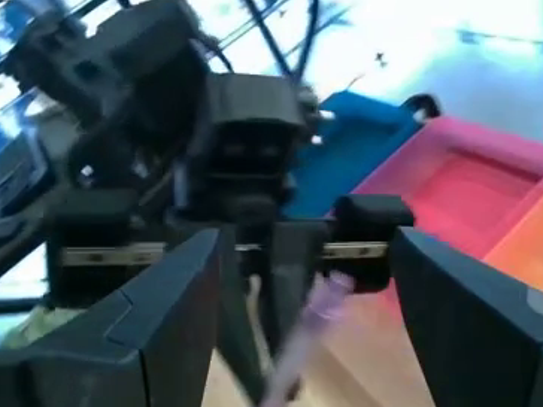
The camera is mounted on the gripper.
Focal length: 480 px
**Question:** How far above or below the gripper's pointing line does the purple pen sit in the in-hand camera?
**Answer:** down: 2.9 inches

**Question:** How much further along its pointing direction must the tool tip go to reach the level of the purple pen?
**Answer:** 3.6 inches

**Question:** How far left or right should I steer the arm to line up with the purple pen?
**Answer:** right: 0.8 inches

